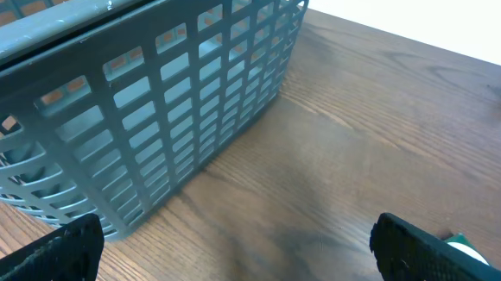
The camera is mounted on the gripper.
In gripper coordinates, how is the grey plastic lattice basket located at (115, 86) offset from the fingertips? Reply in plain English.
Relative to the jaws and in their own frame, the grey plastic lattice basket located at (115, 86) is 70 mm left, 23 mm up and 88 mm forward.
